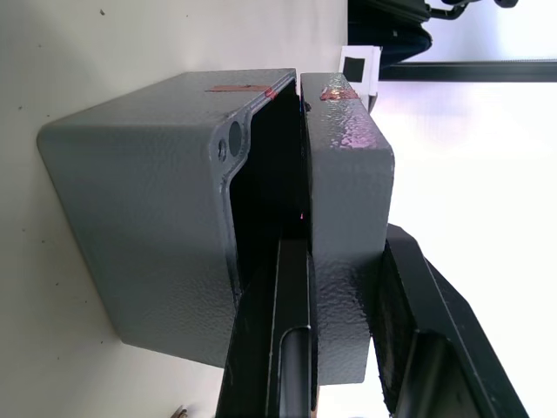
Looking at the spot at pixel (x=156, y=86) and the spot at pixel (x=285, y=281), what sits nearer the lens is the spot at pixel (x=285, y=281).
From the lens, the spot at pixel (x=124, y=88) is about 9.7 cm away.
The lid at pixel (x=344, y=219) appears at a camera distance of 7.0 cm.
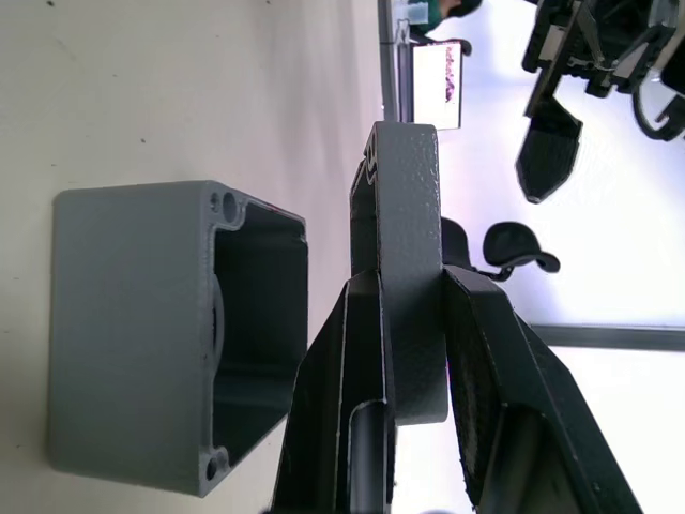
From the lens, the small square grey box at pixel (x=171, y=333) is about 9.2 cm away.
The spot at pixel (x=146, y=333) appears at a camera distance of 9.3 cm.
